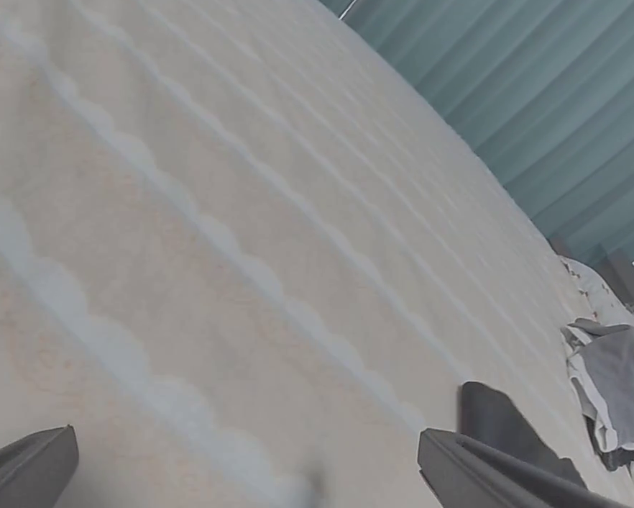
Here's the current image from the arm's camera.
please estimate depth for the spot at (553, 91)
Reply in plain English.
In this image, the depth of the spot at (553, 91) is roughly 134.8 centimeters.

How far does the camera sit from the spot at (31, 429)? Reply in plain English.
The spot at (31, 429) is at a depth of 7.6 centimeters.

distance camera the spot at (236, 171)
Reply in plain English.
The estimated depth of the spot at (236, 171) from the camera is 20.9 centimeters.

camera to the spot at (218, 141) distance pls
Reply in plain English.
As far as I can tell, the spot at (218, 141) is 21.4 centimeters from the camera.

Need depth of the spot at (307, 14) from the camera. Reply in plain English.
The spot at (307, 14) sits 74.0 centimeters from the camera.

